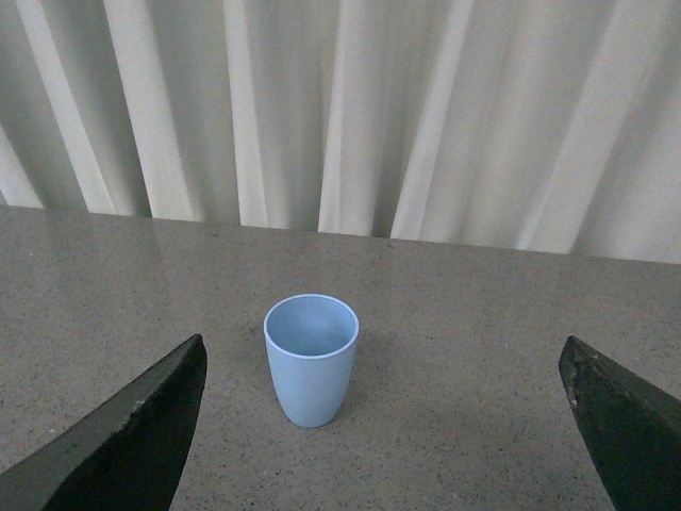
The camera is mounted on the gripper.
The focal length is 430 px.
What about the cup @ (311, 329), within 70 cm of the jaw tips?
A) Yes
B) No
A
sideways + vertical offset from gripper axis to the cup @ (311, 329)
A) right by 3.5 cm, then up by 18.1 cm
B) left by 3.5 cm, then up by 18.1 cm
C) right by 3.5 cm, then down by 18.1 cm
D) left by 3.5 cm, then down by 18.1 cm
D
